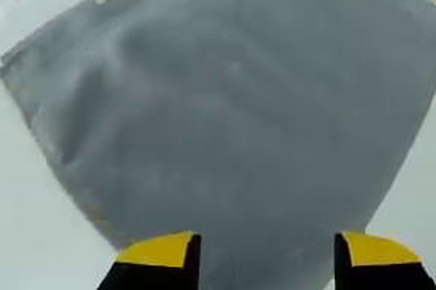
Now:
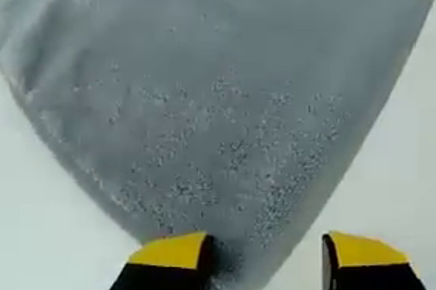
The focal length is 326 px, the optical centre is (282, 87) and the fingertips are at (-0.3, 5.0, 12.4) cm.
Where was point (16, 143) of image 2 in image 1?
[49, 204]
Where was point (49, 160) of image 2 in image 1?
[86, 227]
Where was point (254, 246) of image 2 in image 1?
out of view
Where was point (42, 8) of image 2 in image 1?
[75, 80]
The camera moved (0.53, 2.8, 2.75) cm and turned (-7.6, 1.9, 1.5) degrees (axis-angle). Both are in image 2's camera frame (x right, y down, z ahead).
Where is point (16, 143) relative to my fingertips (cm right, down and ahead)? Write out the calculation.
Match in image 1: (49, 204)
Lens distortion: too large to triangulate
Depth ≈ 14.2 cm
Right of the camera ≈ -15.7 cm
Down from the camera ≈ 3.3 cm
From the fingertips = (right, down, depth) - fingertips = (-15.7, 3.3, 14.2) - (-0.3, 5.0, 12.4) = (-15.4, -1.7, 1.8) cm
Would the fingertips close on that exact spot? no
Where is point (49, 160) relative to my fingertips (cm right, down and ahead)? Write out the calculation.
Match in image 1: (86, 227)
Lens distortion: too large to triangulate
Depth ≈ 13.9 cm
Right of the camera ≈ -12.5 cm
Down from the camera ≈ 3.9 cm
From the fingertips = (right, down, depth) - fingertips = (-12.5, 3.9, 13.9) - (-0.3, 5.0, 12.4) = (-12.2, -1.1, 1.5) cm
Would the fingertips close on that exact spot? no
